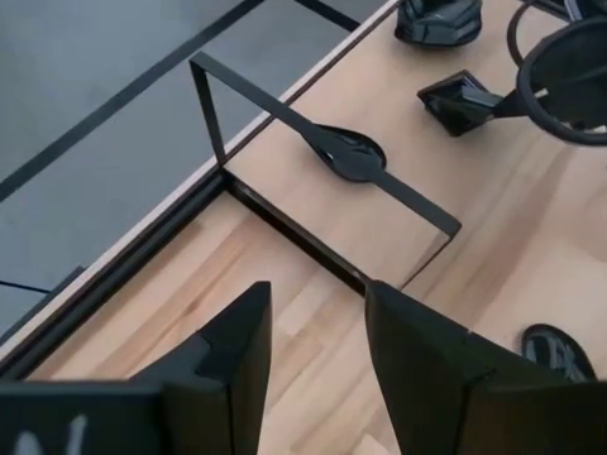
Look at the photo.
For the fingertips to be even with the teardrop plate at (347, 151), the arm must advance 13.9cm.
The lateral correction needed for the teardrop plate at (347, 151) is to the right.
